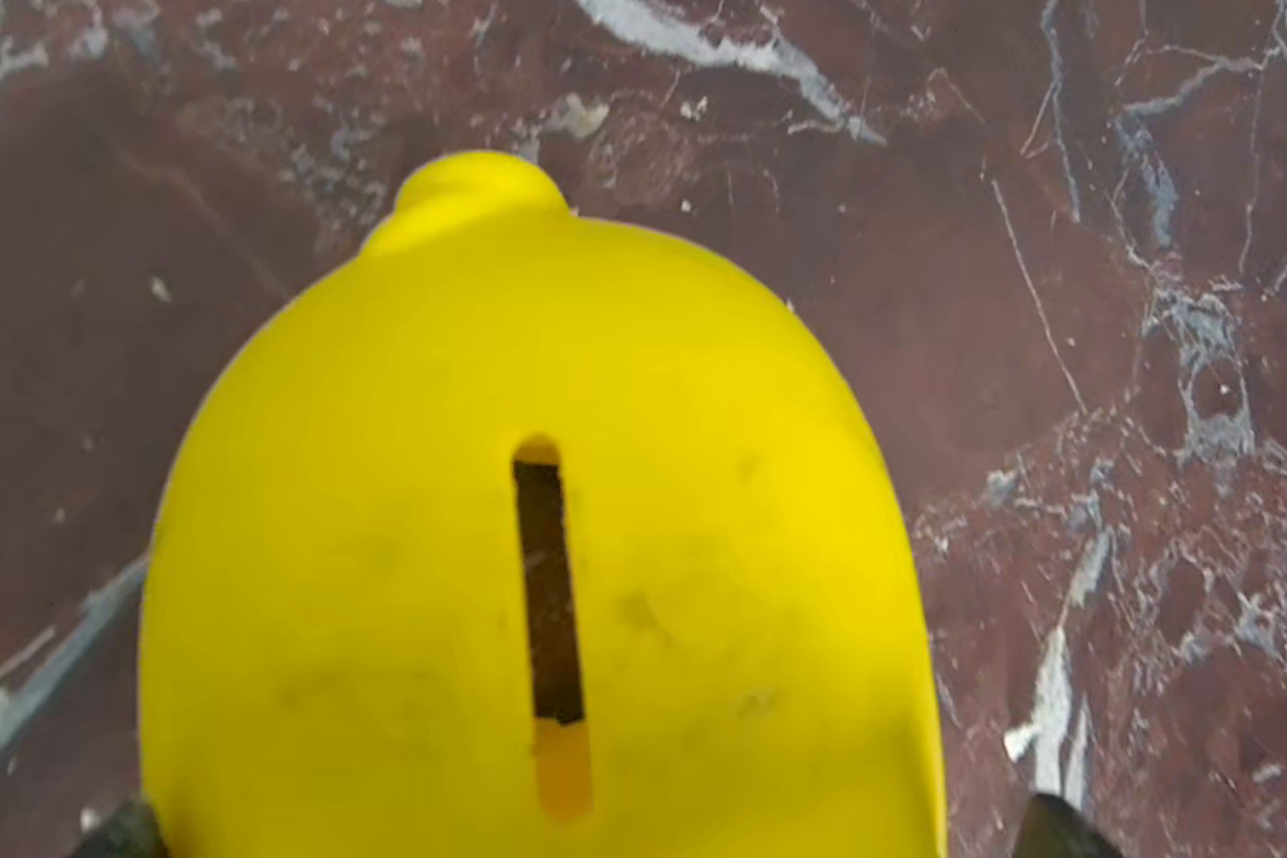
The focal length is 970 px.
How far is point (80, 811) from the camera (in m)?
0.16
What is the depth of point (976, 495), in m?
0.24
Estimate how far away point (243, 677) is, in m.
0.09
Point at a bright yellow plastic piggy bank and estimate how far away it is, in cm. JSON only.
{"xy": [546, 780], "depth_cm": 8.6}
